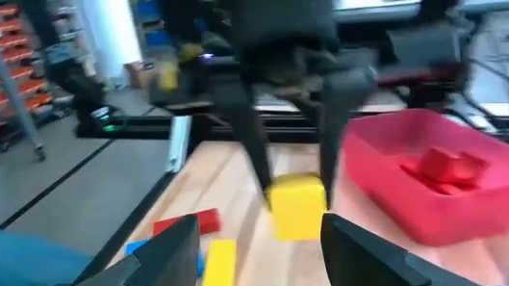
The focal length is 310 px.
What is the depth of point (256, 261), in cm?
30.9
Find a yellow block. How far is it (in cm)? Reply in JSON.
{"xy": [218, 277], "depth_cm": 27.7}
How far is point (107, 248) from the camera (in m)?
0.346
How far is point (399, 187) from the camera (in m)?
0.308
